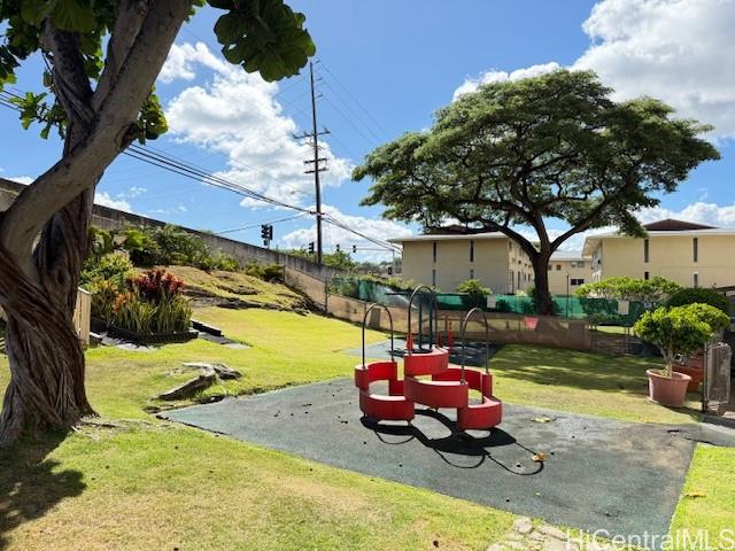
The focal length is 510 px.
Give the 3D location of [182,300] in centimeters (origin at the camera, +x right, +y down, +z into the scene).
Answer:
(-440, 59, 1208)

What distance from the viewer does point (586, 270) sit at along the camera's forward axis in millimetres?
51938

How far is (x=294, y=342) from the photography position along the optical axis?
49.2 feet

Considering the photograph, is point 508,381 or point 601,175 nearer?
point 508,381

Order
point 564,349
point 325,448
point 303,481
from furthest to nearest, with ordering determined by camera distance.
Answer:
point 564,349
point 325,448
point 303,481

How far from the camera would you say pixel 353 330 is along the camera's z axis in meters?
20.4

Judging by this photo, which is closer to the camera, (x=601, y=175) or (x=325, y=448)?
(x=325, y=448)

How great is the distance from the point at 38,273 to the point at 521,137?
58.1 ft

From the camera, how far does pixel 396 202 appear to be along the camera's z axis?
74.0 ft

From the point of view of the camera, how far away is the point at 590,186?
22.2 metres

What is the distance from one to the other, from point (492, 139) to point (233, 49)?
17.3 meters

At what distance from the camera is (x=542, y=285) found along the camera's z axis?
877 inches

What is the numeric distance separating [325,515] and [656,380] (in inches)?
312

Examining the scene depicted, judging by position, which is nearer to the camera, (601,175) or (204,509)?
(204,509)

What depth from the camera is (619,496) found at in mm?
4246

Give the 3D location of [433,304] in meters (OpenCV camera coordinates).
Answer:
(1.04, 0.46, 8.05)

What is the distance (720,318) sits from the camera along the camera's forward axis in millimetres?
9617

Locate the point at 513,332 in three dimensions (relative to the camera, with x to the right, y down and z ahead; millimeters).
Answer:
(5529, 2147, 19234)

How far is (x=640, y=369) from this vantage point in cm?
1411

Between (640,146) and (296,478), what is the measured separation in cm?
1822

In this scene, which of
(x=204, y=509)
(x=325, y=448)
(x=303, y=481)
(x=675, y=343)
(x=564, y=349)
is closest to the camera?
(x=204, y=509)

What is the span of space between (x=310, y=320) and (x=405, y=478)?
53.2 ft

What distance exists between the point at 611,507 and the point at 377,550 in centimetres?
212
